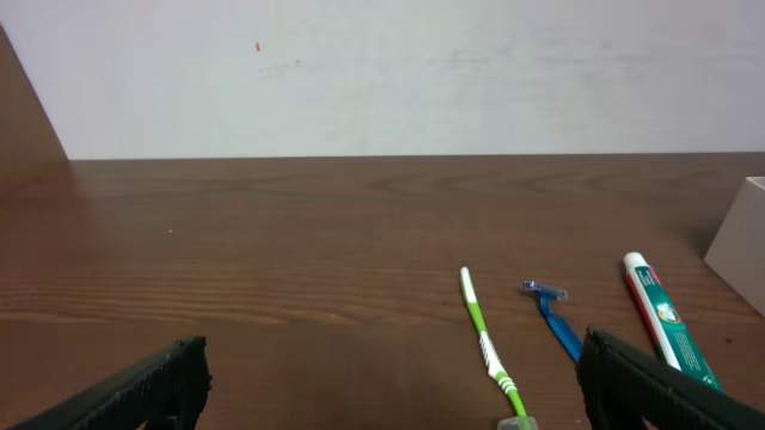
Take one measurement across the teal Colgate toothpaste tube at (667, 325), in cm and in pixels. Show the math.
Real size ≈ 2.6 cm
Edge pixels: (651, 335), (680, 318)
Size in the image = sqrt((680 - 651)^2 + (335 - 318)^2) = 34 px
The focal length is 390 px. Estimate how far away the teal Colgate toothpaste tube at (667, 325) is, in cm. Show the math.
Distance = focal length * real size / size in the image = 390 * 2.6 / 34 = 29.8 cm
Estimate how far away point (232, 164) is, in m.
0.61
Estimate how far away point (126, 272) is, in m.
0.39
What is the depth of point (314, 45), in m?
0.53
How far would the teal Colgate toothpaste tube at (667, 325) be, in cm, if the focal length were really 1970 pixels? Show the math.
Distance = focal length * real size / size in the image = 1970 * 2.6 / 34 = 150.6 cm
